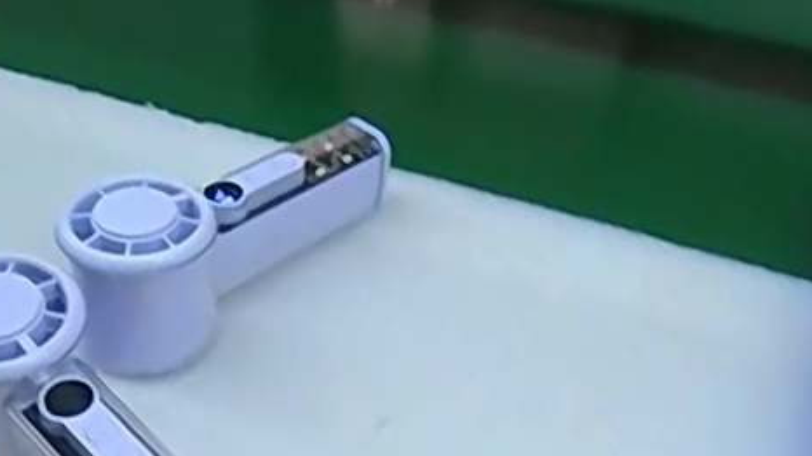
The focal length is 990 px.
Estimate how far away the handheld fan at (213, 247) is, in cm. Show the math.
Opposite edges: (57, 243), (391, 152)
Physical size ≈ 14.2 cm
Apparent size = √((391 - 57)² + (243 - 152)²) = 346 px
Distance from the camera = focal length · physical size / apparent size = 990 · 14.2 / 346 = 40.6 cm
